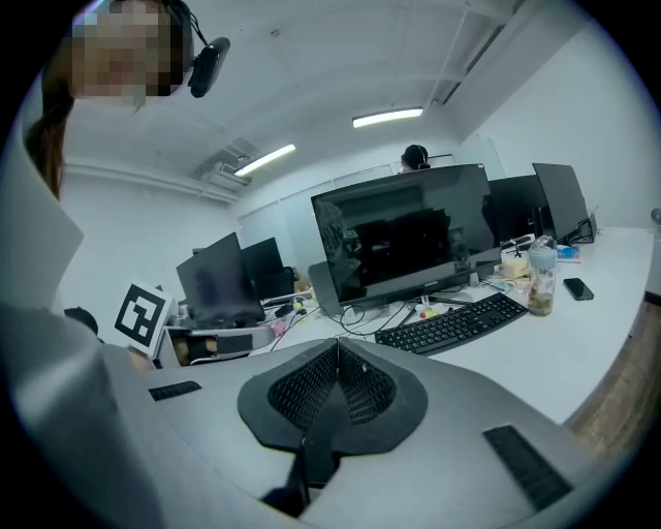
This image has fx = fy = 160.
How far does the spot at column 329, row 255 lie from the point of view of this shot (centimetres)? 48.0
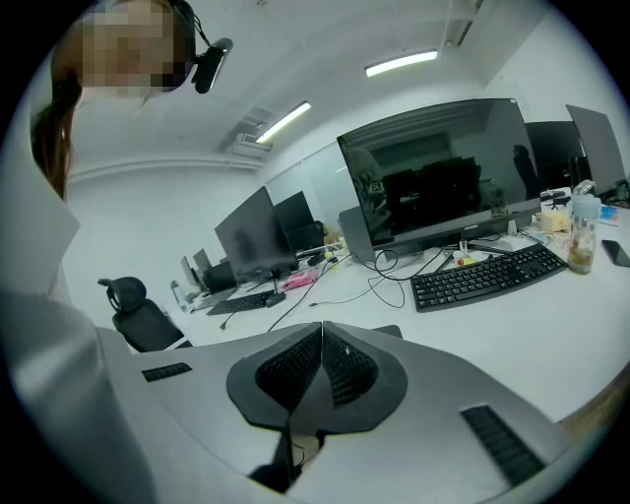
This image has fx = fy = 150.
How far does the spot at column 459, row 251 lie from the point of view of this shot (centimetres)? 36.4
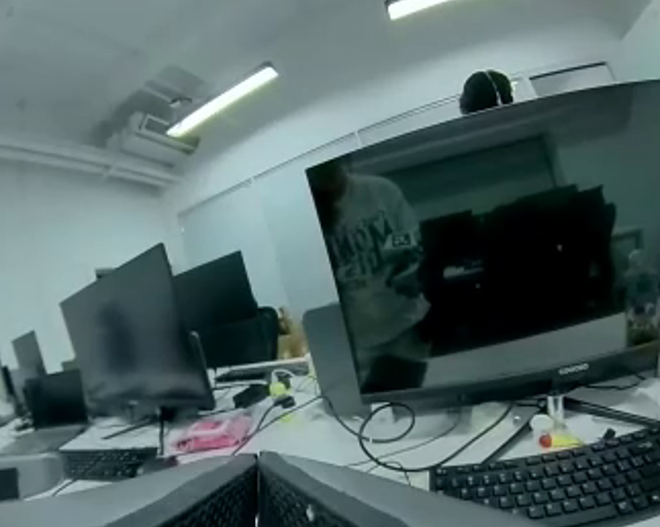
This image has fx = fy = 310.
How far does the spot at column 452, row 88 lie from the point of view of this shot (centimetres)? 276.5
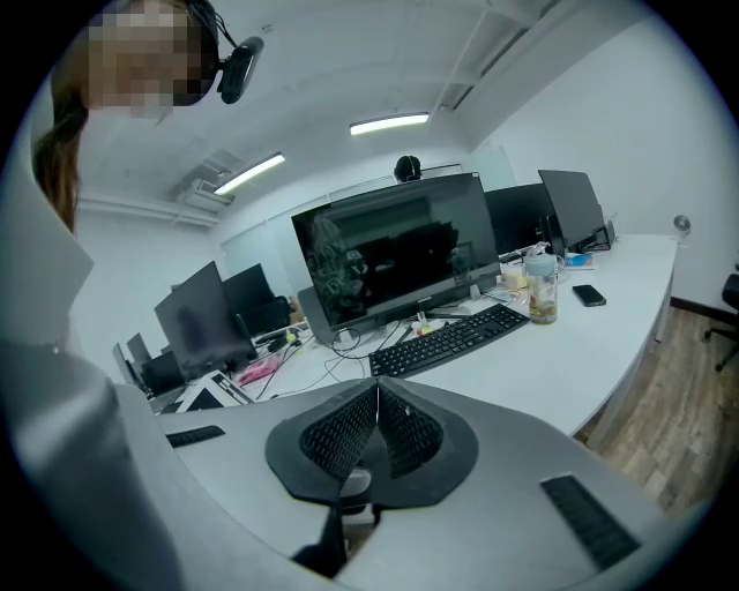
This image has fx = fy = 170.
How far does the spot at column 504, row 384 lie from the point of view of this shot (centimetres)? 25.2
